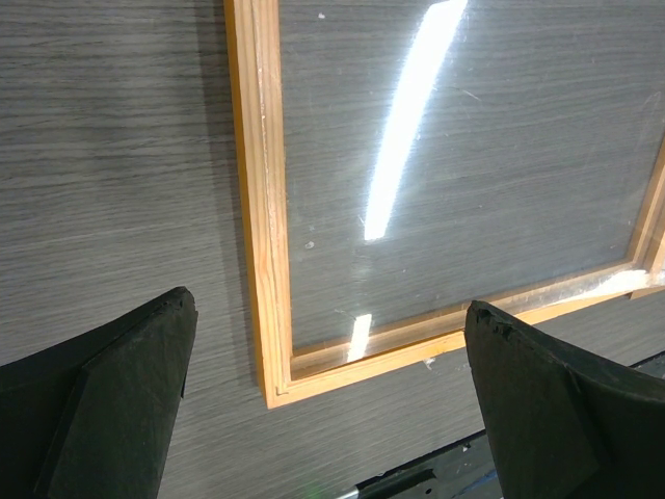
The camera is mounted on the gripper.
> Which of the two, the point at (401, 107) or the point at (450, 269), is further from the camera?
point at (450, 269)
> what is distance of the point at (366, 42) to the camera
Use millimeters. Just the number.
208
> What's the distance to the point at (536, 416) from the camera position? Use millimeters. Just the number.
95
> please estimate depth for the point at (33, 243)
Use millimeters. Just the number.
185
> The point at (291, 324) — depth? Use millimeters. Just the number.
254
